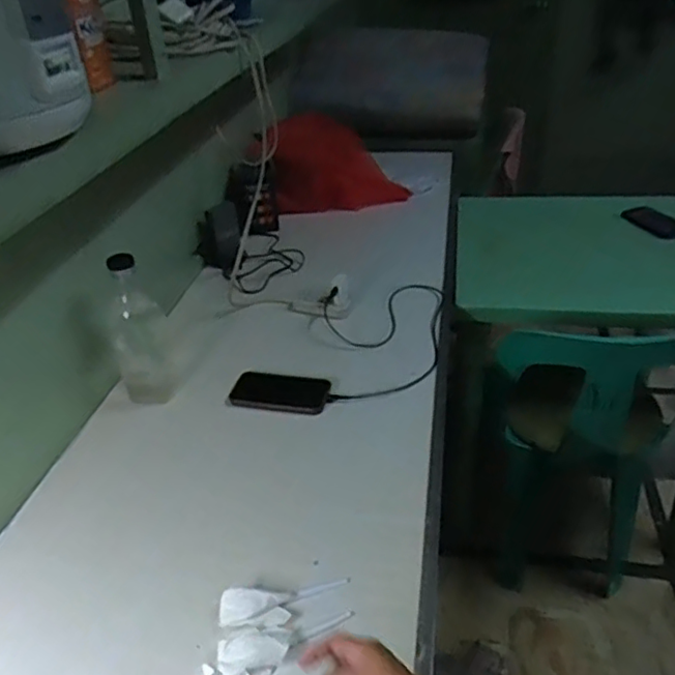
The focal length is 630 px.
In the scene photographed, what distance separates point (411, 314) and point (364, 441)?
0.376 meters

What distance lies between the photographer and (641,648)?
132.3 cm

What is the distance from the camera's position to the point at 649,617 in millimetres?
1363

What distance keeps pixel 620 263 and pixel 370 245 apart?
60.5 centimetres

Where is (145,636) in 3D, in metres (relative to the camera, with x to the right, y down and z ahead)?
(-0.213, 0.331, 0.700)

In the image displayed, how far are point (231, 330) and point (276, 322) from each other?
8.8cm

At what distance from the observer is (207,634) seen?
70.1 cm

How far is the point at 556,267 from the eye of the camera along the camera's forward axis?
1.570m

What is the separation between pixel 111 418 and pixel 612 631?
117.6 cm

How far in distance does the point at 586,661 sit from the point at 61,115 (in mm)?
1448

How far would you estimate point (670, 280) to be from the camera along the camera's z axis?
1.411 meters

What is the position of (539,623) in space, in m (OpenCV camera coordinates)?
(0.456, 0.646, 1.426)

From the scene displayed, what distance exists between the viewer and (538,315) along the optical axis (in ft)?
4.210

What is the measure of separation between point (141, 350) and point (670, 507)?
144.3 centimetres

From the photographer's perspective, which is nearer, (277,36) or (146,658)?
(146,658)

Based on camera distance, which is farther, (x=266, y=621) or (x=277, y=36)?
(x=277, y=36)

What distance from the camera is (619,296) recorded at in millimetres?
1504

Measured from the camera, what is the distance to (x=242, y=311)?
1.258 m

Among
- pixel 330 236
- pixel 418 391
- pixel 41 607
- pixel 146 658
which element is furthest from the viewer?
pixel 330 236

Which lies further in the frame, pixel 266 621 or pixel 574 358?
pixel 574 358

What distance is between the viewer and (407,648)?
26.86 inches

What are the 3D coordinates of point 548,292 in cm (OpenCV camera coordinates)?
(54.0, -11.5, 162.0)

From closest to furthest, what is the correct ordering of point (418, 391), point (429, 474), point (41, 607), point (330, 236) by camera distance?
1. point (41, 607)
2. point (429, 474)
3. point (418, 391)
4. point (330, 236)
